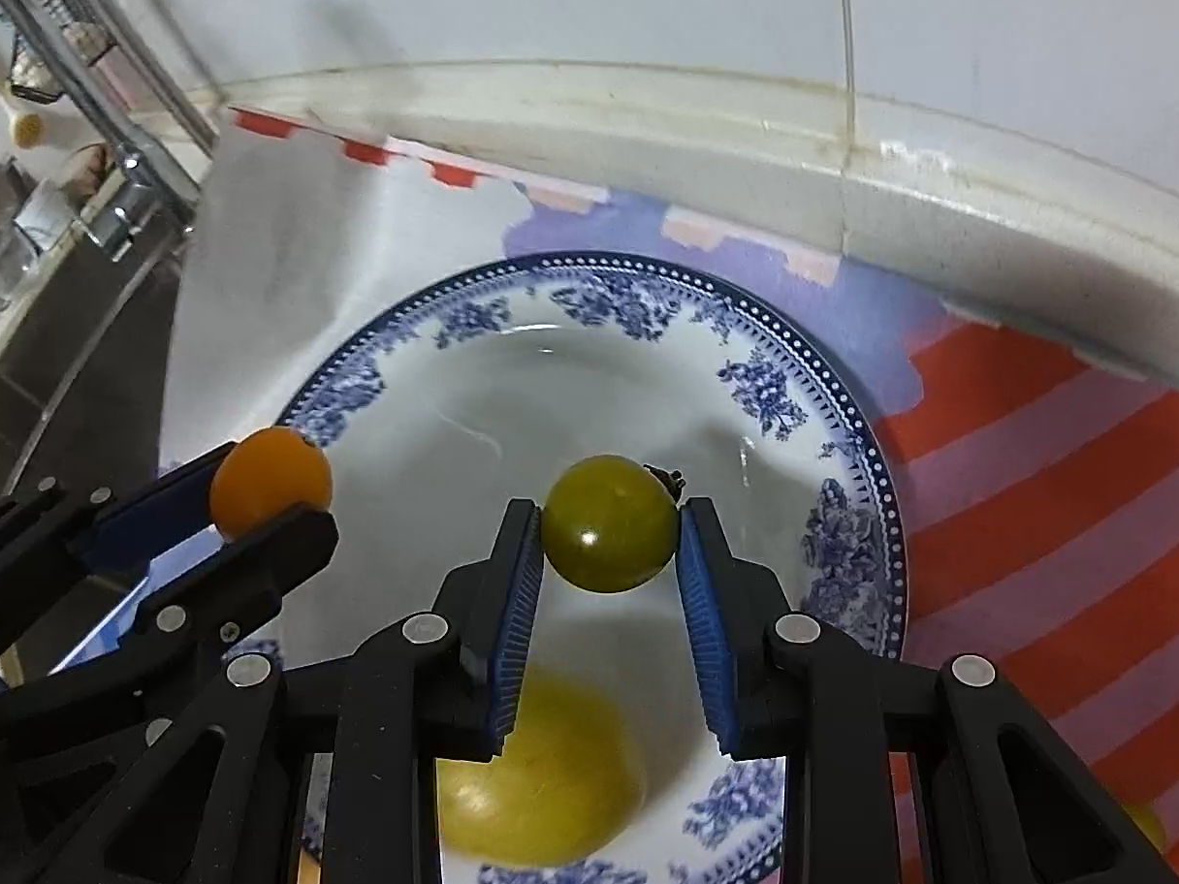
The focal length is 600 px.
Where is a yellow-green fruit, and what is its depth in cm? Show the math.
Location: (608, 518)
Opposite edges: (552, 565), (662, 483)
Size in pixels = sqrt((662 - 552)**2 + (565 - 483)**2) = 137 px
Real size ~ 2.8 cm
Depth = focal length * real size / size in pixels = 600 * 2.8 / 137 = 12.3 cm
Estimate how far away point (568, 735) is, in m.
0.100
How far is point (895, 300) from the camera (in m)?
0.166
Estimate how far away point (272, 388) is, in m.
0.249
